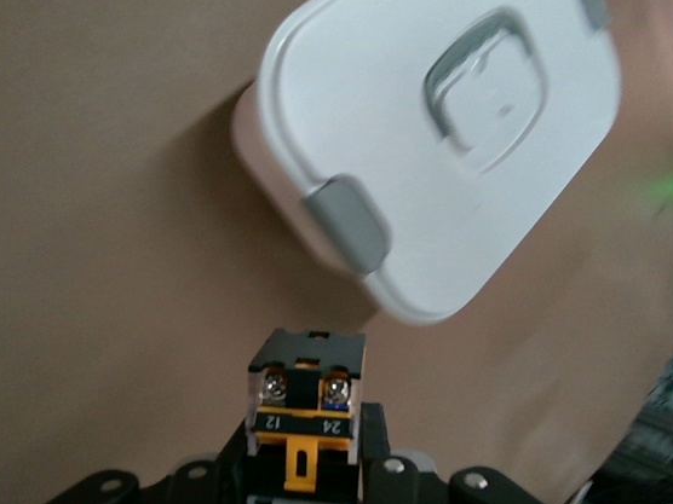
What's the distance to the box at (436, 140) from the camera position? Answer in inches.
That's 12.7 inches.

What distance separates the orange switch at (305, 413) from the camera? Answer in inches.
4.7 inches.

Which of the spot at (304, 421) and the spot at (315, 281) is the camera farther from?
It's the spot at (315, 281).

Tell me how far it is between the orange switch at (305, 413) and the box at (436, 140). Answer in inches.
Looks like 9.8 inches.

